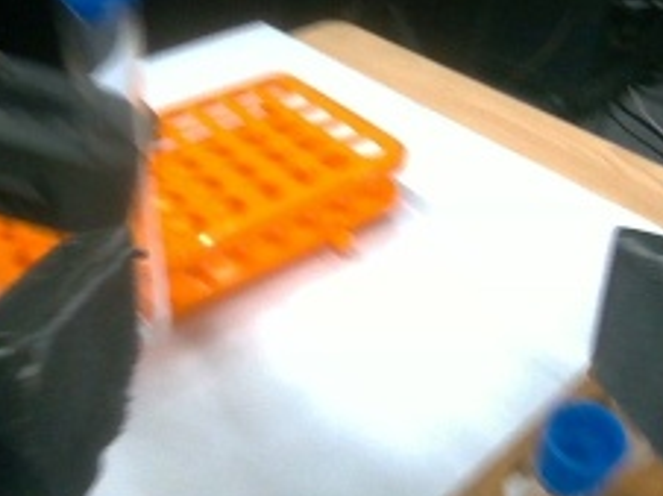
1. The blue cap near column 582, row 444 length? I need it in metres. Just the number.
0.021
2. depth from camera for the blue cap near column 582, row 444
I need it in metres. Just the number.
0.129
